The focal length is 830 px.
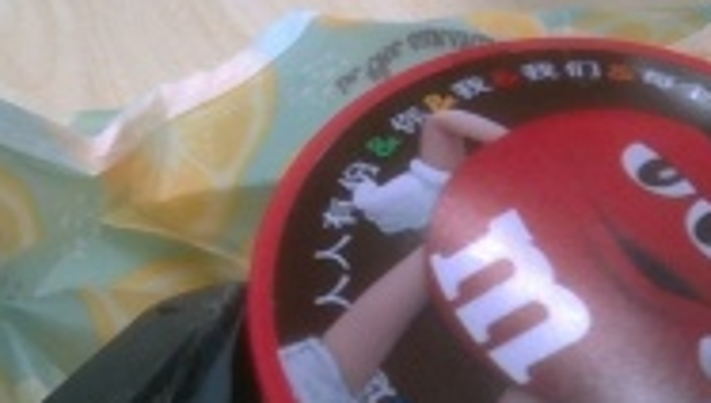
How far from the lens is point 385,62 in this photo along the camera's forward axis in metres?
0.156

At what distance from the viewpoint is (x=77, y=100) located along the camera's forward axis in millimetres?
205

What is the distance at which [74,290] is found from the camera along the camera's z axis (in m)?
0.154

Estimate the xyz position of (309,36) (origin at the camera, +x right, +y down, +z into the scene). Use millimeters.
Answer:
(-8, -31, 162)

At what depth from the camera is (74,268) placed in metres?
0.157

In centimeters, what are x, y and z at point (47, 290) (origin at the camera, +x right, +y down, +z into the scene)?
(-5.3, 1.6, 15.5)

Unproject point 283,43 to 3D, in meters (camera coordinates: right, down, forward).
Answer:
(-0.013, -0.029, 0.163)

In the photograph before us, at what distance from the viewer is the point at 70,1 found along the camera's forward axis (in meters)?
0.229

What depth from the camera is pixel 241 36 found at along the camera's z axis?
21.6cm

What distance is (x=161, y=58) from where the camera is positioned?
0.699 feet

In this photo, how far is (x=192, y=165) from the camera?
156mm

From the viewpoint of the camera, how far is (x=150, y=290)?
15.3cm
